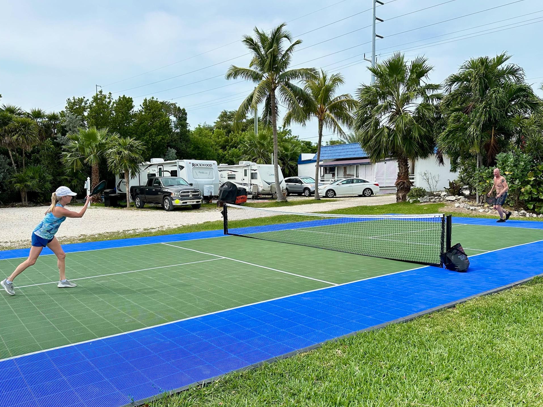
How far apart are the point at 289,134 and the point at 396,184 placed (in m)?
31.0

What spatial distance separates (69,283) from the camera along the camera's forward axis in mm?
7418

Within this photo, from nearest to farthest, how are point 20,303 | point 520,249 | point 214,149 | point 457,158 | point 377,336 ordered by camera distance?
point 377,336 → point 20,303 → point 520,249 → point 457,158 → point 214,149

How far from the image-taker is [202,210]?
23228 mm

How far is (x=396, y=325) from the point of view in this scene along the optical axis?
5.22 meters

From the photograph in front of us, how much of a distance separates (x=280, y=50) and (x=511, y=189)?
46.7 ft

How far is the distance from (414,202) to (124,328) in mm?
20370

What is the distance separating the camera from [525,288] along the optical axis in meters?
6.84

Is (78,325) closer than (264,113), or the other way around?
(78,325)

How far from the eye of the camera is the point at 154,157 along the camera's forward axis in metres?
34.6

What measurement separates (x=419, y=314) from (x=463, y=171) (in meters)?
18.4

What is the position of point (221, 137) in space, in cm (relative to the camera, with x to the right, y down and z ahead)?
(-585, -768, 5145)

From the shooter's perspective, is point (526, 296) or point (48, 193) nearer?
point (526, 296)

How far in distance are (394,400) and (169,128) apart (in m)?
33.9

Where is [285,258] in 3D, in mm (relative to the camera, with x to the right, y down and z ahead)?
(325, 1242, 9978)

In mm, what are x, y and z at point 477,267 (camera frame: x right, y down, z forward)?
(4044, 1247, 8667)

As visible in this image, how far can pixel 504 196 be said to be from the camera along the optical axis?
16.3 m

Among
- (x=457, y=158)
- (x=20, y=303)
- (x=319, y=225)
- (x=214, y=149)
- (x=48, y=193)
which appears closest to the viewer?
(x=20, y=303)

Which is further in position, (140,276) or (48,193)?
(48,193)

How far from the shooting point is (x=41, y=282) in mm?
7676

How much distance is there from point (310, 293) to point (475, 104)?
16432 mm

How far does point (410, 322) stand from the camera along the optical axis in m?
5.36

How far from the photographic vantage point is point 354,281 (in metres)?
7.63
